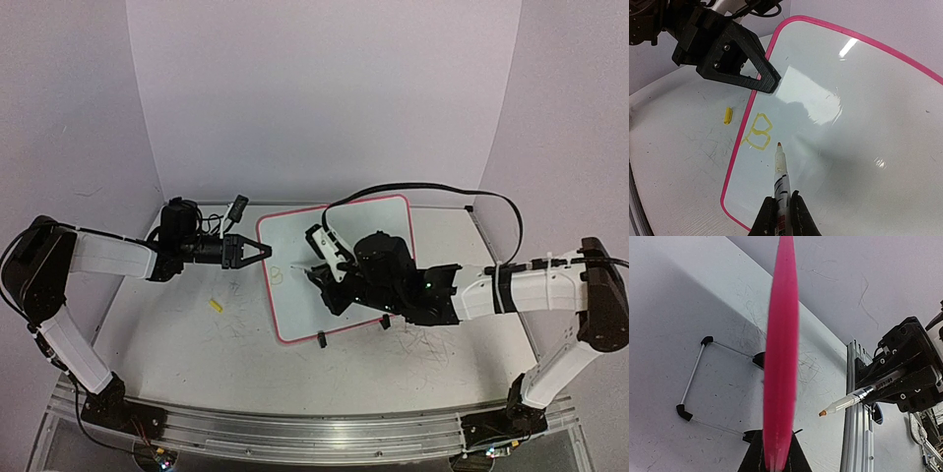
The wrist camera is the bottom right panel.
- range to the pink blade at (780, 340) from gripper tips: 6 cm
